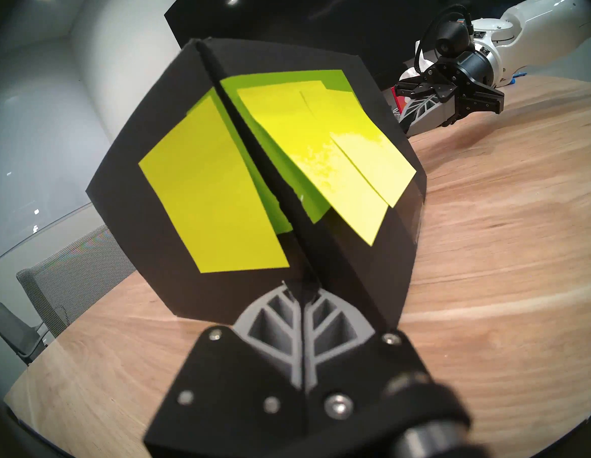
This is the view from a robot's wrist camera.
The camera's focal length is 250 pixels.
The image puts the spot at pixel (80, 201) at a depth of 186 cm.
From the lens, the spot at pixel (210, 291) is about 18 cm away.
Of the two, the spot at pixel (86, 77) and the spot at pixel (343, 230), the farther is the spot at pixel (86, 77).
The range from the camera to the spot at pixel (196, 78) is 10 cm.
The camera is separated from the spot at pixel (155, 209) by 15 cm.
Measured from the camera, the spot at pixel (294, 134) is 11 cm away.
